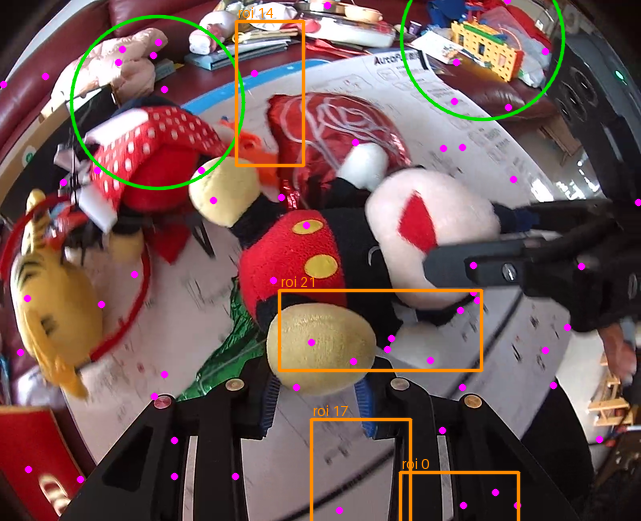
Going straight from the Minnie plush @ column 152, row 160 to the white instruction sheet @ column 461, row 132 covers 14 inches.
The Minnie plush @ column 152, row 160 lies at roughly 4 inches from the camera.
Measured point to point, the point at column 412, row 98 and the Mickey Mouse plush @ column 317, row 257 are 14 inches apart.
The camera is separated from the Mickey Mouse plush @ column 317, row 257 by 4 inches.
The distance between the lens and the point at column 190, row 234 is 8 inches.
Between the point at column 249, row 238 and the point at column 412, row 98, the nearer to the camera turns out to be the point at column 249, row 238.
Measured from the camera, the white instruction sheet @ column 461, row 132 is 11 inches away.
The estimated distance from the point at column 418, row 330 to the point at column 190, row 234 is 8 inches.
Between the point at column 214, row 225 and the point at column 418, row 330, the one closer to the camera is the point at column 418, row 330.
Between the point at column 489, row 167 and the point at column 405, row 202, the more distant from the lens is the point at column 489, row 167.
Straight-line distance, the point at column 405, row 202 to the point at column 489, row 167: 10 inches.
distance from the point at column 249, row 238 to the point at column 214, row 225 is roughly 4 inches
